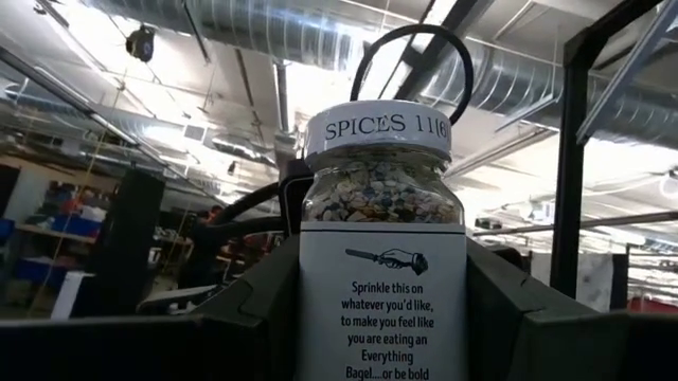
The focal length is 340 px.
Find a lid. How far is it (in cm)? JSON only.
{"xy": [358, 123], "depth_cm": 8.7}
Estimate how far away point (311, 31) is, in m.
2.14
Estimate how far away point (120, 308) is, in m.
2.71
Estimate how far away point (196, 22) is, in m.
2.24
